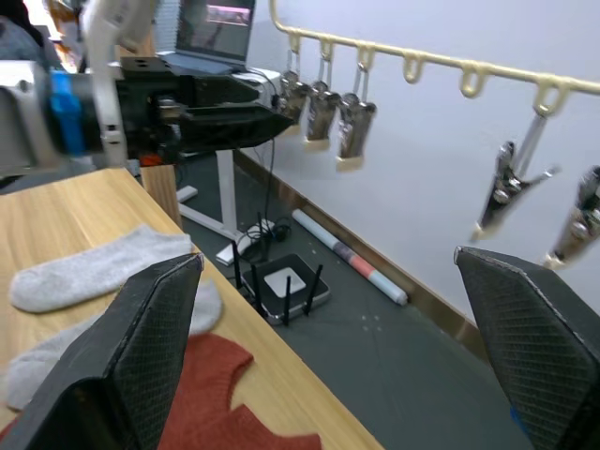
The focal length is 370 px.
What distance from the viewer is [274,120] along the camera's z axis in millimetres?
237

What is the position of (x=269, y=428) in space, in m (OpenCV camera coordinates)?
(-0.022, 0.157, 0.273)

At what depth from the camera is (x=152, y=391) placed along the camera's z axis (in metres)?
0.070

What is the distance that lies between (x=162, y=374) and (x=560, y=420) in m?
0.076

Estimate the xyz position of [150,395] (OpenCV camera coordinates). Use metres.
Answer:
(-0.028, 0.033, 0.069)

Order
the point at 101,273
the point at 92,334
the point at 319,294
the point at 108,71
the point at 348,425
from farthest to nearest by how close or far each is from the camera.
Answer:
the point at 319,294 → the point at 101,273 → the point at 348,425 → the point at 108,71 → the point at 92,334

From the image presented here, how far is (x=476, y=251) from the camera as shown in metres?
0.100

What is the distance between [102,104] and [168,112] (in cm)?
3.5

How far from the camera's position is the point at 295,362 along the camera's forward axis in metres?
0.324

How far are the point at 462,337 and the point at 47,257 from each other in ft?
3.547

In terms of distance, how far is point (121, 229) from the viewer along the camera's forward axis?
0.468 meters

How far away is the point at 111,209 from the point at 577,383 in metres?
0.541

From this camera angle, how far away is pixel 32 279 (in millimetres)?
379

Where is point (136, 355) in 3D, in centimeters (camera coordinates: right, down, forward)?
(-2.9, 2.4, 6.5)

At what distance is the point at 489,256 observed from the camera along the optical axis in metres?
0.092

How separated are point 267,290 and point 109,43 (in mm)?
1031

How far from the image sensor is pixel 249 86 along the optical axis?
248 millimetres

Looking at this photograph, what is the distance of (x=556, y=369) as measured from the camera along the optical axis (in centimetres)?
6.5

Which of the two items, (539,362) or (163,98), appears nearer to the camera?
(539,362)

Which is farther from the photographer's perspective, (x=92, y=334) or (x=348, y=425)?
(x=348, y=425)

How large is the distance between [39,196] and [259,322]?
0.399 meters

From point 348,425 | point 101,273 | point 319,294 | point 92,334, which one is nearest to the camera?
point 92,334

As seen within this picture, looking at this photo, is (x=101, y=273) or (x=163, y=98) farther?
(x=101, y=273)
